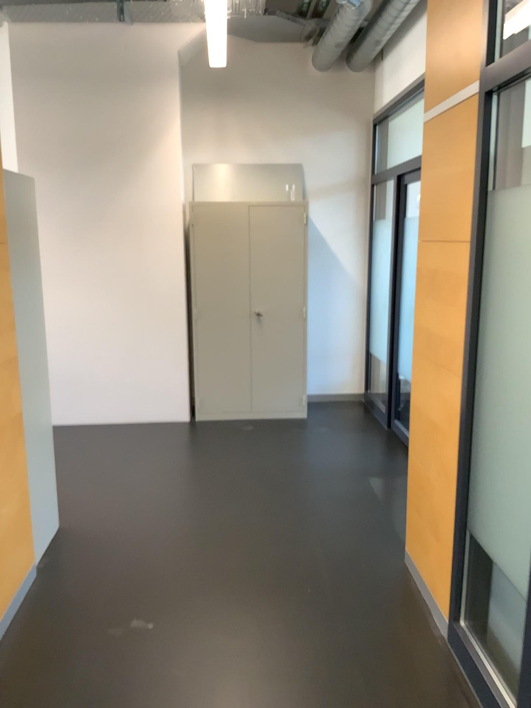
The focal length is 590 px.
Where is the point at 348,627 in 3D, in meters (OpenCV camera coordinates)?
(0.35, 1.16, 2.46)

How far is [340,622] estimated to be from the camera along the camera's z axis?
2492 mm

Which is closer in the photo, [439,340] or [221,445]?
[439,340]

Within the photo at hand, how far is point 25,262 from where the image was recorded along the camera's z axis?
8.86ft

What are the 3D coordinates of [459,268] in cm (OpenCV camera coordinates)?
(75, -30, 230)

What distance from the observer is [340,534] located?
324cm

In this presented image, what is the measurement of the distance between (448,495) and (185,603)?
1236mm

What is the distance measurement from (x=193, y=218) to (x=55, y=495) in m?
2.49

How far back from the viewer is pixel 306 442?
4746 mm

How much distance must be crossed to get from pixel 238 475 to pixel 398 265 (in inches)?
82.6

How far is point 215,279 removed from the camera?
5.00m

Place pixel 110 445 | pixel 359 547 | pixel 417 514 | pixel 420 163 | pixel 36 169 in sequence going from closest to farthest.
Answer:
1. pixel 420 163
2. pixel 417 514
3. pixel 359 547
4. pixel 110 445
5. pixel 36 169

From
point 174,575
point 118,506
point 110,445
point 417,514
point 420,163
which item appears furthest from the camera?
point 110,445

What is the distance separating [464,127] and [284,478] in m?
2.56

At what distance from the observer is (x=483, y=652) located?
87.6 inches

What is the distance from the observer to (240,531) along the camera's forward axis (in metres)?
3.28

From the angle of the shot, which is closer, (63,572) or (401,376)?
(63,572)

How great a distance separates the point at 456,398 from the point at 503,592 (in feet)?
2.39

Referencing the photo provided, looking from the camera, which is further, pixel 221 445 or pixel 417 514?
pixel 221 445

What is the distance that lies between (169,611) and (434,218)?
1.99m

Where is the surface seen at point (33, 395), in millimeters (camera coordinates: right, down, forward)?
(-1084, 231, 2789)

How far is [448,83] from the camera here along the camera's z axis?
7.21 ft

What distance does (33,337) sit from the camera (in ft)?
9.05
